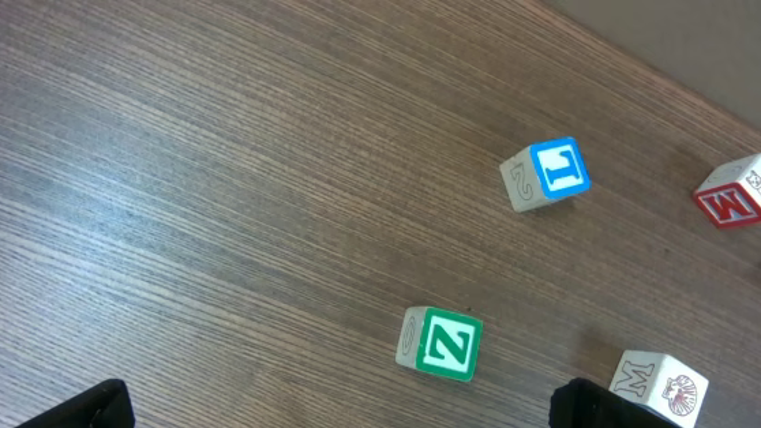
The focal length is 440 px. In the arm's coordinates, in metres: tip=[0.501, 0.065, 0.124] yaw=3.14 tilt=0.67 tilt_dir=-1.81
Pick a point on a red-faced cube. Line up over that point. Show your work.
Red-faced cube: at (741, 192)
Where the gripper would land: (300, 362)
Offset right in the picture ≈ 0.260 m
Offset up in the picture ≈ 0.099 m
Picture right, in the arm's axes = (cos(yaw), sin(yaw)) = (cos(3.14), sin(3.14)) = (-1.000, 0.002)
Picture up, in the arm's axes = (-sin(yaw), cos(yaw)) = (-0.002, -1.000)
Move = offset right × picture right + offset up × picture up = 0.260 × (-1.000, 0.002) + 0.099 × (-0.002, -1.000) = (-0.260, -0.098) m
New position = tip + move = (0.501, 0.065) + (-0.260, -0.098) = (0.241, -0.033) m
Distance to move = √((-0.260)² + (-0.098)²) = 0.278 m
Lined up to begin with (within 0.02 m)? 0.278 ≥ 0.02, so no
